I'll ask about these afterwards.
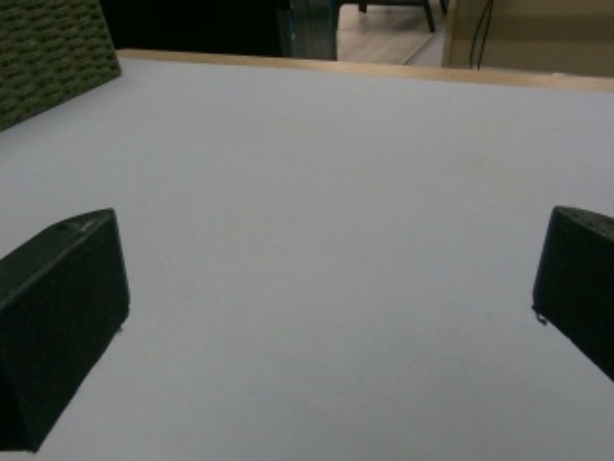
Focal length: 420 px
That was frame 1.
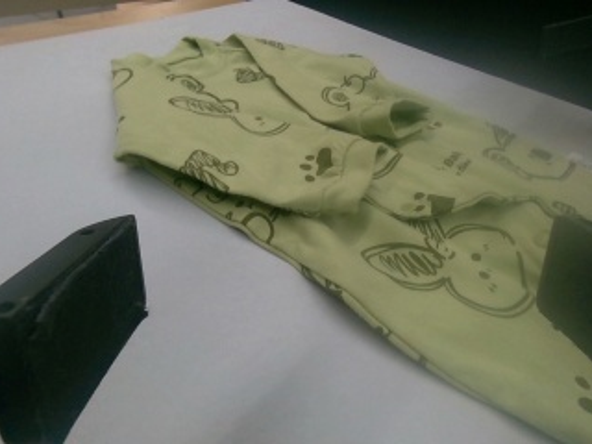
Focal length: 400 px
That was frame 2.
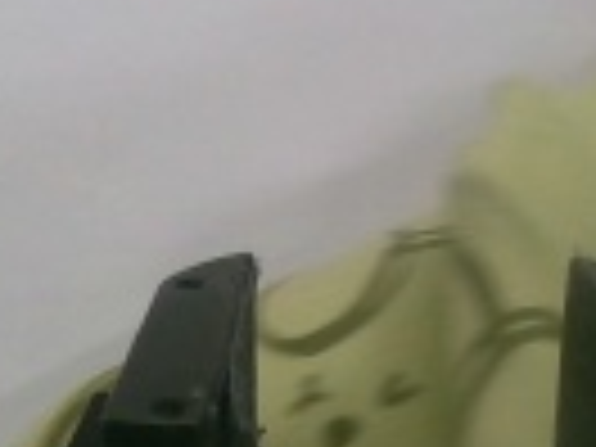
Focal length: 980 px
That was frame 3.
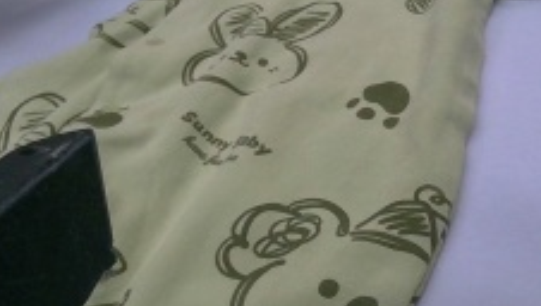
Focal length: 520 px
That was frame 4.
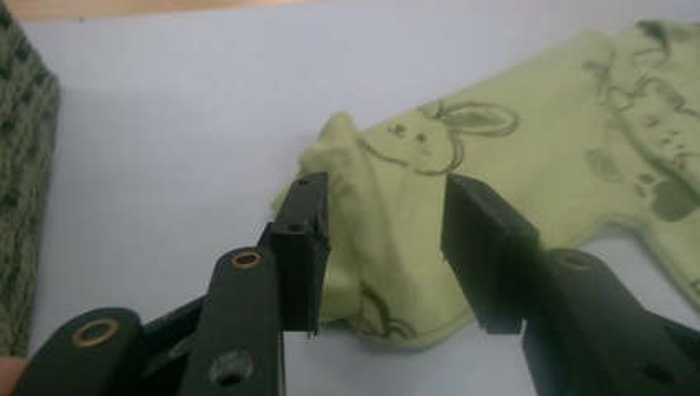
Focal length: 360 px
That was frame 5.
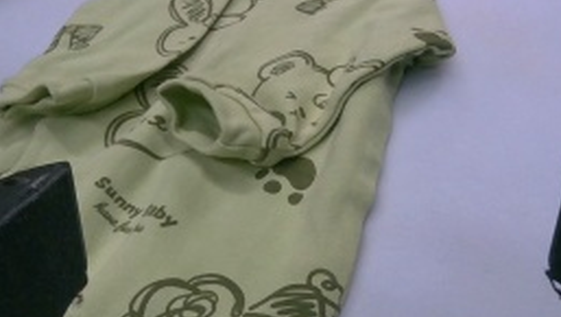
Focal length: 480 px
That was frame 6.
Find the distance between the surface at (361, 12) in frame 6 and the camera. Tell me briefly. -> That's 28.4 centimeters.
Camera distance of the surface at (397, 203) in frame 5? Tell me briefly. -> Depth: 15.1 centimeters.
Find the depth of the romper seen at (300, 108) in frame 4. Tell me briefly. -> Roughly 22.1 centimeters from the viewpoint.
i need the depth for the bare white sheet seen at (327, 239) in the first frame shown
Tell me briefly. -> Looks like 24.5 centimeters.
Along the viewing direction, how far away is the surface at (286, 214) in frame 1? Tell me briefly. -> Close to 26.7 centimeters.
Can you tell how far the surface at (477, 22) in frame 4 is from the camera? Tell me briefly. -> Its depth is about 22.7 centimeters.
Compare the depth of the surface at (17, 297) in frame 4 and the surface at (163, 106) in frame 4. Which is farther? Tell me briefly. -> The surface at (163, 106) in frame 4 is further away.
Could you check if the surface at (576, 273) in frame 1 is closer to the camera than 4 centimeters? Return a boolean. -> false
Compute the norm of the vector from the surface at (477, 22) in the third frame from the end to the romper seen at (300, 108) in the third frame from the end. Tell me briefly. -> Looks like 9.0 centimeters.
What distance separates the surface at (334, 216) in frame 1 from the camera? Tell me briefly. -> Somewhere near 26.2 centimeters.
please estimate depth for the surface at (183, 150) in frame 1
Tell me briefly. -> Around 35.7 centimeters.
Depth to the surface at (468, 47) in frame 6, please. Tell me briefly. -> About 25.8 centimeters.
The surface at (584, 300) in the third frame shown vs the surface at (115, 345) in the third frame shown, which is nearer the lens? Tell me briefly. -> The surface at (584, 300) in the third frame shown is in front.
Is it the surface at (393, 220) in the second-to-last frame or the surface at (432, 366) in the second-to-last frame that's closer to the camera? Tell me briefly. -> The surface at (432, 366) in the second-to-last frame, by the look of it.
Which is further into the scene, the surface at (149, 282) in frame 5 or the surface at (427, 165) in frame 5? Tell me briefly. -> The surface at (427, 165) in frame 5.
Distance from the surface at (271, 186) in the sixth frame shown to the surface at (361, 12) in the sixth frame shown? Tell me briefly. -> About 14.0 centimeters.
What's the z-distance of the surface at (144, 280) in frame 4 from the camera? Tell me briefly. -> It's roughly 17.5 centimeters from the lens.
